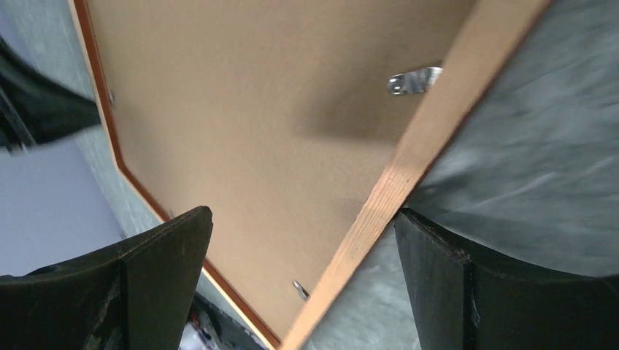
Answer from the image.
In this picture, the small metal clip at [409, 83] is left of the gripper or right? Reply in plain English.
Relative to my fingers, the small metal clip at [409, 83] is on my right.
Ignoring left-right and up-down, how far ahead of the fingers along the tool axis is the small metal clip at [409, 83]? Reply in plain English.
For the fingertips to be even with the small metal clip at [409, 83], the arm must advance 0.027 metres.
